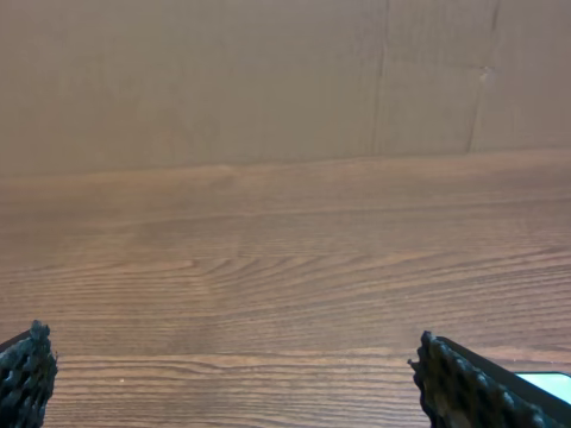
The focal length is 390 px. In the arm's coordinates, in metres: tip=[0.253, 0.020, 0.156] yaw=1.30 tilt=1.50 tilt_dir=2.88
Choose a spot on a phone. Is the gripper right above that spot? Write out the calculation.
Phone: pixel (566, 385)
Going straight down, the gripper lands: below the image
Gap right in the image ≈ 0.160 m
Gap up in the image ≈ 0.059 m
Image right, in the arm's axes = (cos(yaw), sin(yaw)) = (cos(1.30), sin(1.30)) = (0.267, 0.964)
Image up, in the arm's axes = (-sin(yaw), cos(yaw)) = (-0.964, 0.267)
Move = gap right × image right + gap up × image up = 0.160 × (0.267, 0.964) + 0.059 × (-0.964, 0.267) = (-0.014, 0.170) m
Goal = tip + move = (0.253, 0.020) + (-0.014, 0.170) = (0.239, 0.190) m
Distance to move = √((-0.014)² + 0.170²) = 0.171 m
Lined up (within 0.02 m)? 0.171 ≥ 0.02, so no
